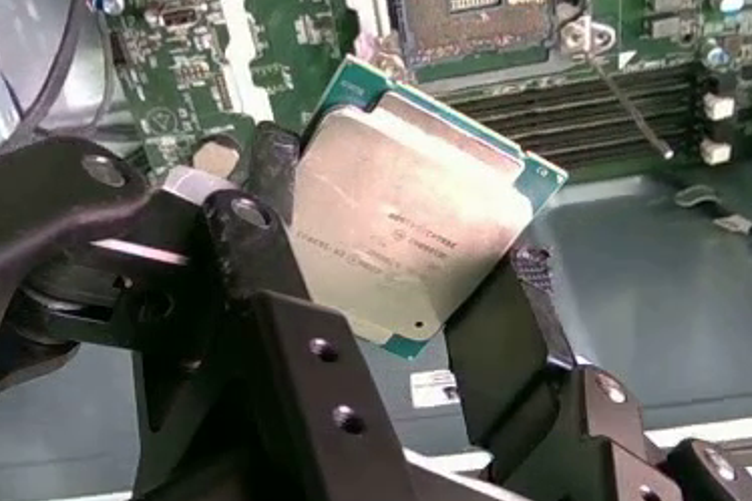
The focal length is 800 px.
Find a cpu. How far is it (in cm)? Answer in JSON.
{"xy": [409, 224], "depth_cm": 14.8}
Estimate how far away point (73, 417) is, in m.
0.28
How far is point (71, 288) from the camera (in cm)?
10.3
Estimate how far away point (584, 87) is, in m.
0.32
